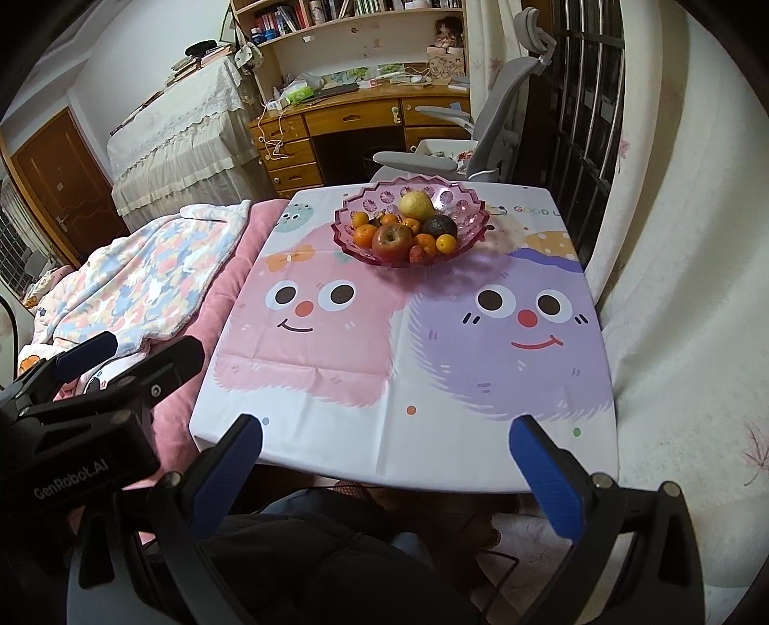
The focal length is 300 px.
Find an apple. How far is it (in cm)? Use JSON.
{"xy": [392, 242], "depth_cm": 43.4}
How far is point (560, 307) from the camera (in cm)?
41.9
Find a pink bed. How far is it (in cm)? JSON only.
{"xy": [226, 283], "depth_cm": 76.8}
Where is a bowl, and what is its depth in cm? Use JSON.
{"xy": [341, 231], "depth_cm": 49.6}
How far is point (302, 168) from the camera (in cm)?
142.7
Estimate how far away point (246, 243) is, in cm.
84.2
